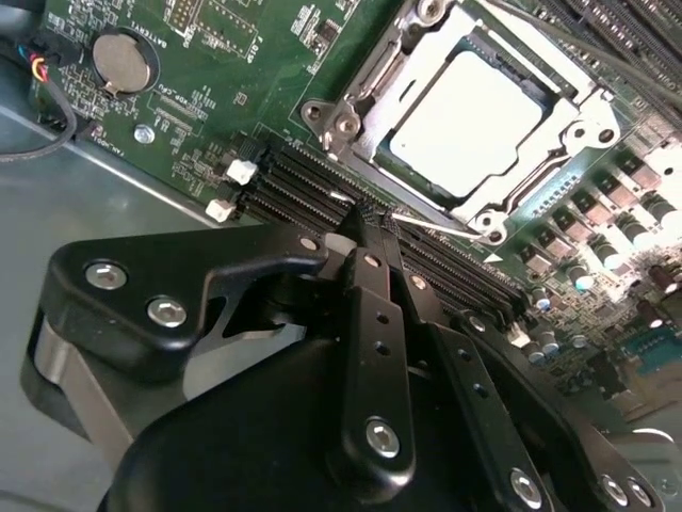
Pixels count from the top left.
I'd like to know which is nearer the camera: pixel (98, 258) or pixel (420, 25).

Pixel (98, 258)

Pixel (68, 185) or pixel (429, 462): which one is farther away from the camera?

Pixel (68, 185)

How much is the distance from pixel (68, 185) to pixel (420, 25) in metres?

0.150 metres

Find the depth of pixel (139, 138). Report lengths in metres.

0.169 metres

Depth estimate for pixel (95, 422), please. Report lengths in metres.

0.065 metres

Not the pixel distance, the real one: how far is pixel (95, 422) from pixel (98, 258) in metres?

0.027 metres

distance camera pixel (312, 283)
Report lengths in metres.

0.109 metres

